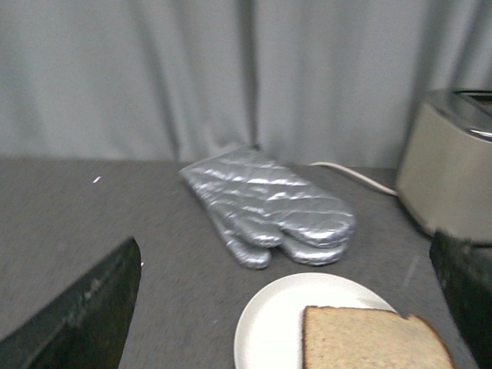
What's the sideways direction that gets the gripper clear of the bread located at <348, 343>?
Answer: left
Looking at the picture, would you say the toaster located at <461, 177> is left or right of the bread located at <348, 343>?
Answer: right
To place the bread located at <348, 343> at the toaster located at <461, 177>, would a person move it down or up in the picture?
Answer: up
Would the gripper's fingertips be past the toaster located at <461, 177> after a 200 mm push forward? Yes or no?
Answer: no
